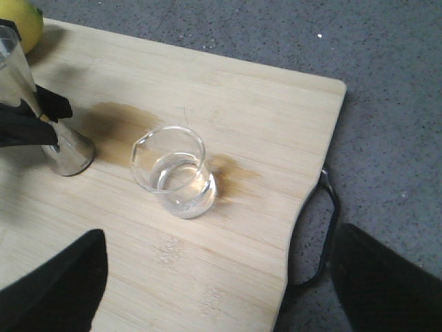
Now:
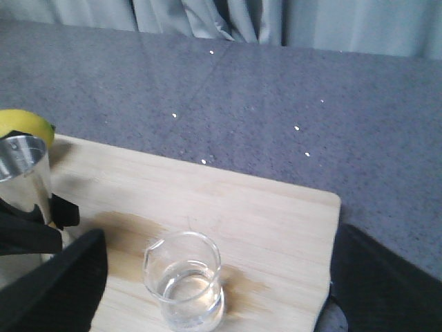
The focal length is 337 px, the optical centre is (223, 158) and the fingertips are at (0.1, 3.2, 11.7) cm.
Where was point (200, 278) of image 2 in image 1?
[193, 168]
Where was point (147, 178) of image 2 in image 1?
[143, 66]
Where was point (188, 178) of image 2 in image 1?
[185, 66]
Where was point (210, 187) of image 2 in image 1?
[208, 76]
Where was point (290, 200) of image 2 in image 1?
[291, 89]
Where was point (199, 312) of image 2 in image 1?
[192, 197]
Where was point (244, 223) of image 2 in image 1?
[240, 114]
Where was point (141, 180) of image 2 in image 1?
[137, 70]
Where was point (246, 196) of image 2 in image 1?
[245, 85]
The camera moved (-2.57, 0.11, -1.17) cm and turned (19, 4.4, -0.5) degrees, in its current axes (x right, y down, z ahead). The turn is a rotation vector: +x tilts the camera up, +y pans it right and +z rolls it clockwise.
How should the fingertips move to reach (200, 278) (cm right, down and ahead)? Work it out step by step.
Same point in image 1: (193, 168)
Lens distortion: small
With the camera's turn undone = (193, 168) rotated by (-19, -4.4, 0.5) degrees = (163, 286)
Disparity in x = 163 - 200 = -37 px
Pixels from centre = 163 - 223 = -60 px
Depth = (focal length · move right - pixels from centre · move ahead) / disparity = (337 · (-2.57) - (-60) · (-1.17)) / (-37) = (-866.09 - 70.2) / (-37) = -936.29 / (-37) = 25.3 cm
Right of the camera = (x - centre x) · depth / focal length = (200 - 223) · 25.3 / 337 = -1.7 cm
Down from the camera = (y - centre y) · depth / focal length = (278 - 158) · 25.3 / 337 = 9.0 cm
From the fingertips = (right, down, depth) - fingertips = (-1.7, 9.0, 25.3) - (0.1, 3.2, 11.7) = (-1.8, 5.8, 13.6) cm
Would the fingertips close on that exact spot? no
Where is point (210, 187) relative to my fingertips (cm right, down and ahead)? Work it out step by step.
Same point in image 1: (208, 76)
Lens distortion: small
With the camera's turn undone = (208, 76) rotated by (-19, -4.4, 0.5) degrees = (183, 189)
Disparity in x = 183 - 210 = -27 px
Pixels from centre = 183 - 223 = -40 px
Depth = (focal length · move right - pixels from centre · move ahead) / disparity = (337 · (-2.57) - (-40) · (-1.17)) / (-27) = (-866.09 - 46.8) / (-27) = -912.89 / (-27) = 33.8 cm
Right of the camera = (x - centre x) · depth / focal length = (210 - 223) · 33.8 / 337 = -1.3 cm
Down from the camera = (y - centre y) · depth / focal length = (187 - 158) · 33.8 / 337 = 2.9 cm
From the fingertips = (right, down, depth) - fingertips = (-1.3, 2.9, 33.8) - (0.1, 3.2, 11.7) = (-1.4, -0.3, 22.1) cm
Would the fingertips close on that exact spot? no
